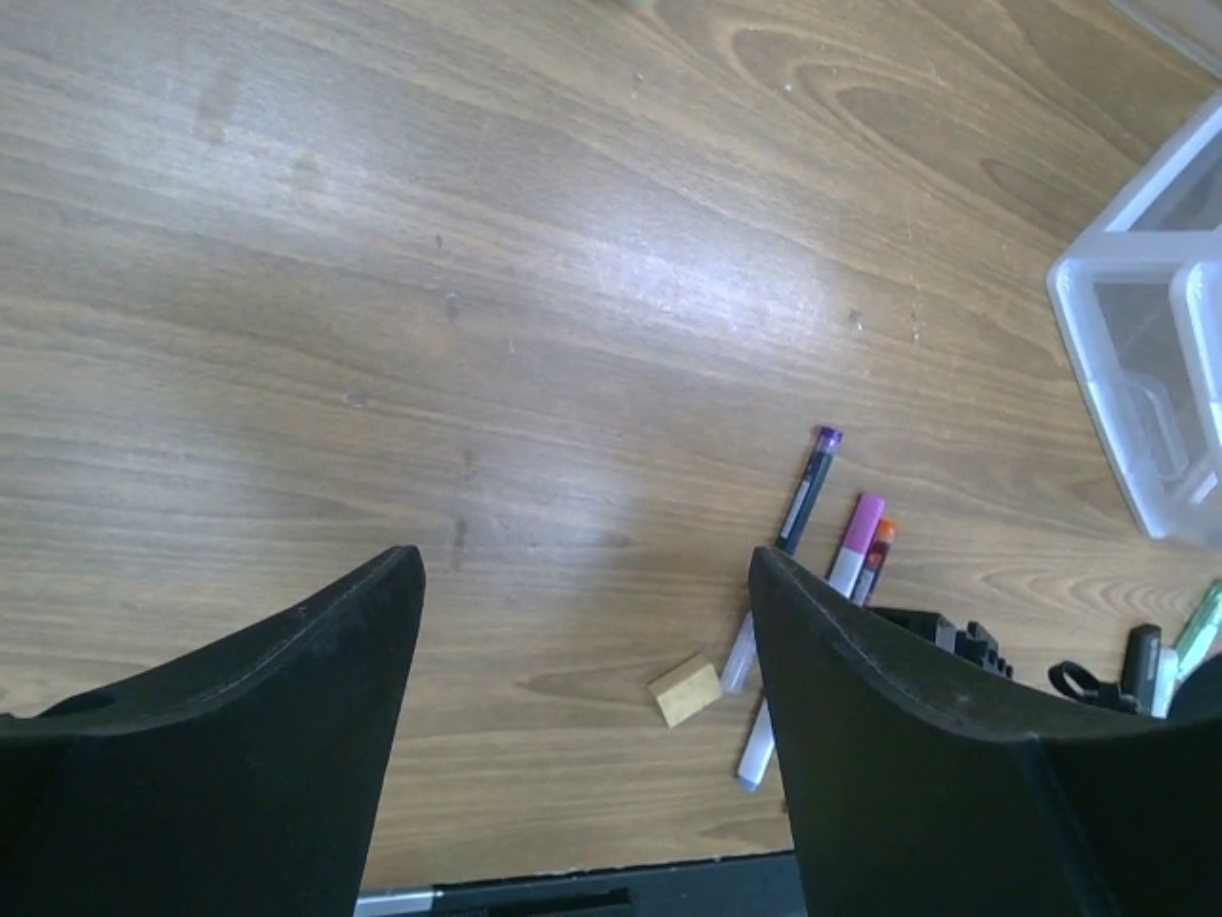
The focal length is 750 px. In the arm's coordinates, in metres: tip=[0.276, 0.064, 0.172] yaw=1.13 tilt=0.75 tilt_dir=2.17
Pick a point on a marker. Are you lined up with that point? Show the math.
Marker: at (829, 438)
Going straight down, the gripper lands at: (426, 425)
Error right in the picture ≈ 0.190 m
Error up in the picture ≈ -0.021 m
Picture right, in the arm's axes = (cos(yaw), sin(yaw)) = (cos(1.13), sin(1.13)) = (0.427, 0.904)
Picture up, in the arm's axes = (-sin(yaw), cos(yaw)) = (-0.904, 0.427)
Move = error right × picture right + error up × picture up = 0.190 × (0.427, 0.904) + (-0.021) × (-0.904, 0.427) = (0.100, 0.163) m
New position = tip + move = (0.276, 0.064) + (0.100, 0.163) = (0.376, 0.227) m
Distance to move = √(0.100² + 0.163²) = 0.191 m
Lined up (within 0.02 m)? 0.191 ≥ 0.02, so no
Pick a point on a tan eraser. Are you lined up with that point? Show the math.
Tan eraser: at (690, 686)
Going straight down, the gripper lands at: (426, 425)
Error right in the picture ≈ 0.115 m
Error up in the picture ≈ -0.137 m
Picture right, in the arm's axes = (cos(yaw), sin(yaw)) = (cos(1.13), sin(1.13)) = (0.427, 0.904)
Picture up, in the arm's axes = (-sin(yaw), cos(yaw)) = (-0.904, 0.427)
Move = error right × picture right + error up × picture up = 0.115 × (0.427, 0.904) + (-0.137) × (-0.904, 0.427) = (0.173, 0.045) m
New position = tip + move = (0.276, 0.064) + (0.173, 0.045) = (0.449, 0.109) m
Distance to move = √(0.173² + 0.045²) = 0.179 m
Lined up (within 0.02 m)? 0.179 ≥ 0.02, so no
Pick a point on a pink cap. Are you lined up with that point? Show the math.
Pink cap: at (871, 505)
Going straight down, the gripper lands at: (426, 425)
Error right in the picture ≈ 0.221 m
Error up in the picture ≈ -0.058 m
Picture right, in the arm's axes = (cos(yaw), sin(yaw)) = (cos(1.13), sin(1.13)) = (0.427, 0.904)
Picture up, in the arm's axes = (-sin(yaw), cos(yaw)) = (-0.904, 0.427)
Move = error right × picture right + error up × picture up = 0.221 × (0.427, 0.904) + (-0.058) × (-0.904, 0.427) = (0.147, 0.175) m
New position = tip + move = (0.276, 0.064) + (0.147, 0.175) = (0.423, 0.239) m
Distance to move = √(0.147² + 0.175²) = 0.229 m
Lined up (within 0.02 m)? 0.229 ≥ 0.02, so no
